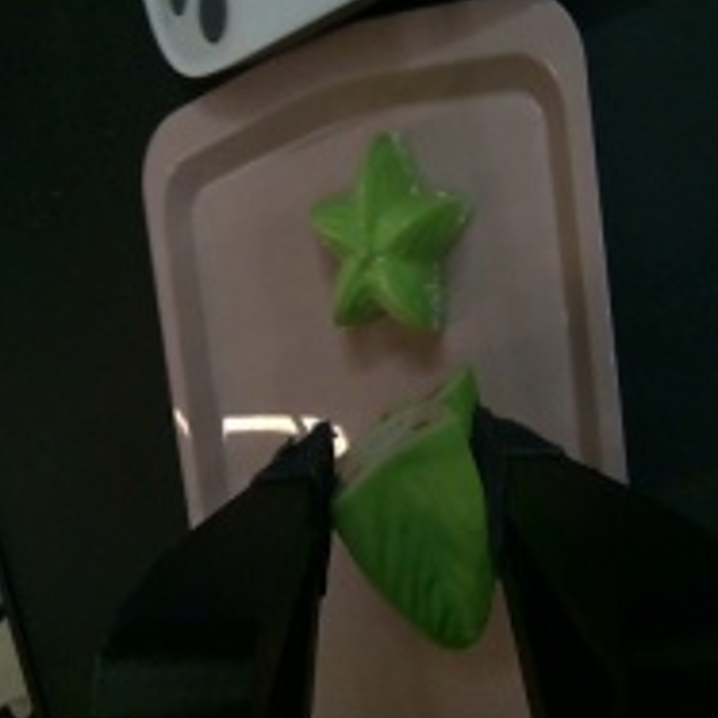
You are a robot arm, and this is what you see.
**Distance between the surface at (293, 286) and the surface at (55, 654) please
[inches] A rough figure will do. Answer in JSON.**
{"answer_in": 6}

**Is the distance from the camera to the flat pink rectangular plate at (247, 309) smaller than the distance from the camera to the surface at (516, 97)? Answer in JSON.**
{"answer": false}

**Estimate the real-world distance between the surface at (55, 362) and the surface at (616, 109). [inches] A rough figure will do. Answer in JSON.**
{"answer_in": 7}

